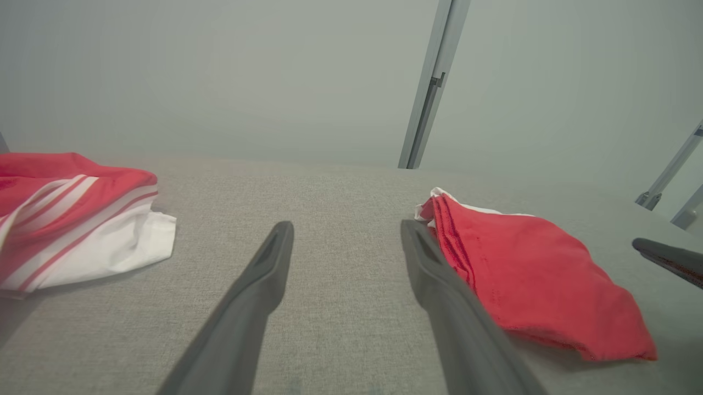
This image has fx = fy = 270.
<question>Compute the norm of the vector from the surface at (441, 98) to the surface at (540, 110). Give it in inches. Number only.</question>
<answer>11.7</answer>
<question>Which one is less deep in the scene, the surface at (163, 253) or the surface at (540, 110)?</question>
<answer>surface at (163, 253)</answer>
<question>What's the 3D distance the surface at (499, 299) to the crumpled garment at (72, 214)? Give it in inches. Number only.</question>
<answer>12.3</answer>
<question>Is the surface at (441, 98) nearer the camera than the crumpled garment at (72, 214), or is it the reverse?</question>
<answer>crumpled garment at (72, 214)</answer>
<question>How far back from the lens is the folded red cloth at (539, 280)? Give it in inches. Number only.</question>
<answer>7.7</answer>
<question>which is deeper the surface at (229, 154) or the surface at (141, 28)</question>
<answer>surface at (229, 154)</answer>
